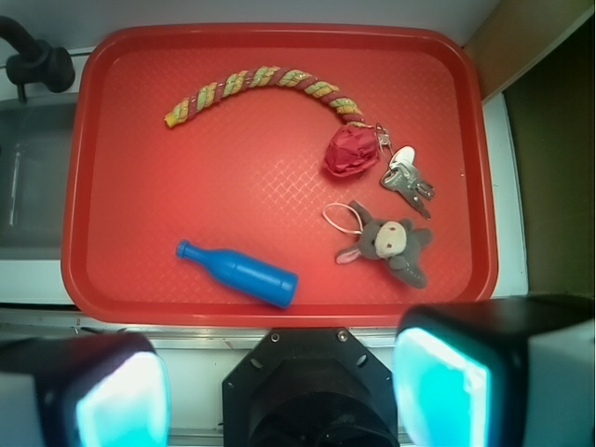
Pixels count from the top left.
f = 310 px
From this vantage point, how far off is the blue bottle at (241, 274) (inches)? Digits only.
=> 10.4
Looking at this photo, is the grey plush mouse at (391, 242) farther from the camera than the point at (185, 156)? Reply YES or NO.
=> NO
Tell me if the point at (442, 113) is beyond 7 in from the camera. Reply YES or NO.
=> YES
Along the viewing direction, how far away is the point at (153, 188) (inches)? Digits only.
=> 11.7
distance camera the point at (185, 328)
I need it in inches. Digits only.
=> 11.1
